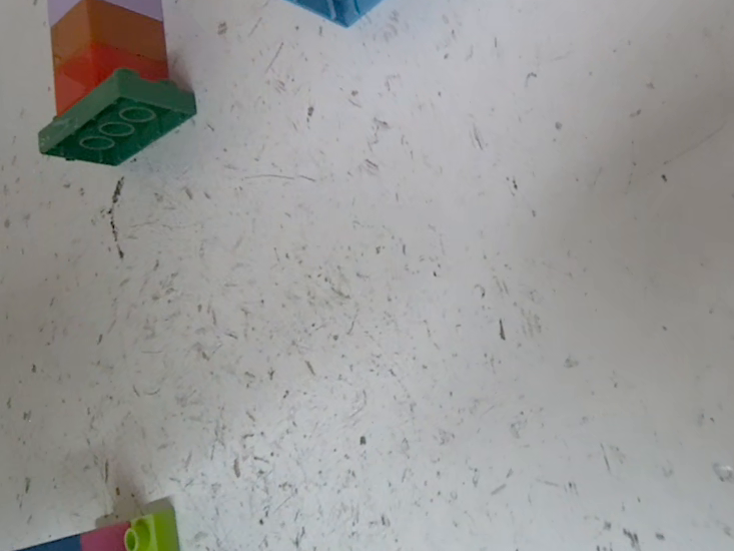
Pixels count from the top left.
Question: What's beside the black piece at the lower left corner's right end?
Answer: The piece at that end is lime green, not black, and a magenta one is beside it.

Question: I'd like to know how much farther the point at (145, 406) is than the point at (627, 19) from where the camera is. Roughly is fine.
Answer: About 15 centimetres.

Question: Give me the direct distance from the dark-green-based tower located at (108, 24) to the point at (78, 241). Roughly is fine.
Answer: Close to 11 centimetres.

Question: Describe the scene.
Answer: A pale, scuffed surface fills most of the view. At the upper left is a stack of lavender, orange, red and green toy bricks, with part of a blue piece at the top edge. Blue, magenta and lime green bricks show at the lower left corner.

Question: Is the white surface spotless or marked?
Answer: Marked with many dark scuffs

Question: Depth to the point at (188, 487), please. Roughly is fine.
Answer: 30 centimetres or so.

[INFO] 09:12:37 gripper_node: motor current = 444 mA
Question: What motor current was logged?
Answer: The logged motor current was 444 mA.

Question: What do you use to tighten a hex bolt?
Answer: A wrench

